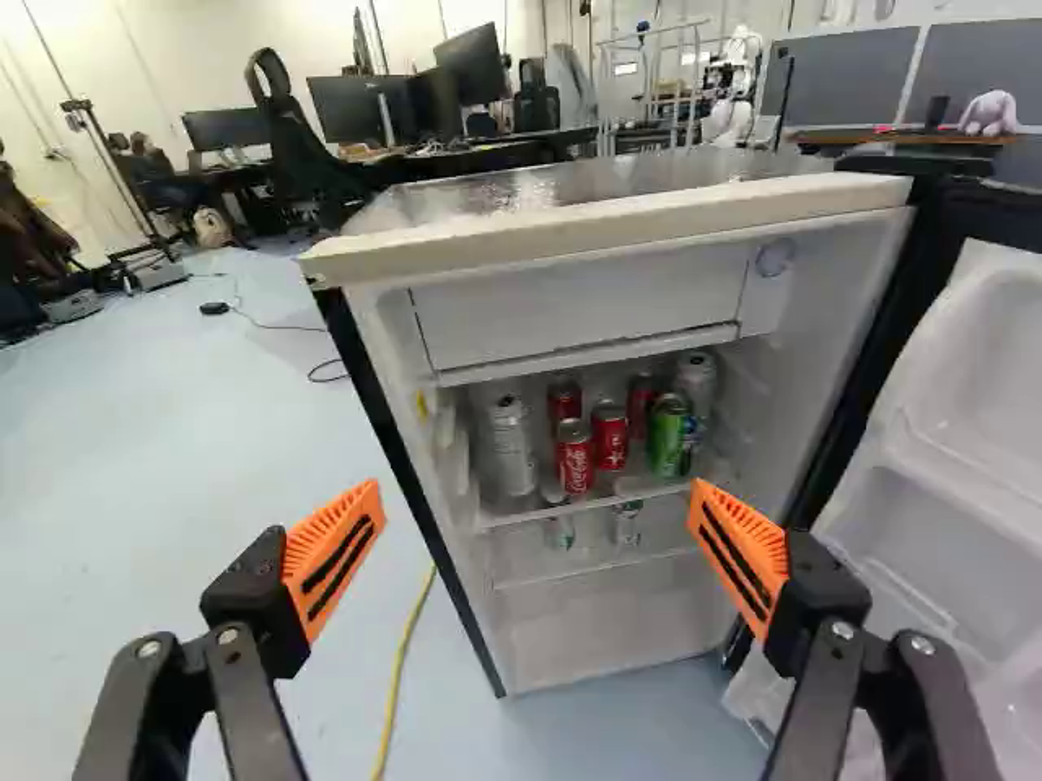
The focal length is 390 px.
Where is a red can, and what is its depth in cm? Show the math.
Pixel: (573, 431)
Endpoints: (575, 418), (575, 493)
Size in the image = 493 − 418 = 75 px
Physical size ≈ 11.1 cm
Depth = focal length × physical size / size in the image = 390 × 11.1 / 75 = 57.7 cm
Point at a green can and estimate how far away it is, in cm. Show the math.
Pixel: (671, 414)
Endpoints: (669, 392), (669, 477)
Size in the image = 477 − 392 = 85 px
Physical size ≈ 12.5 cm
Depth = focal length × physical size / size in the image = 390 × 12.5 / 85 = 57.4 cm
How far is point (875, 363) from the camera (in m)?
0.345
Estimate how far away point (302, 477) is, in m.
1.257
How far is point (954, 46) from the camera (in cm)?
203.2
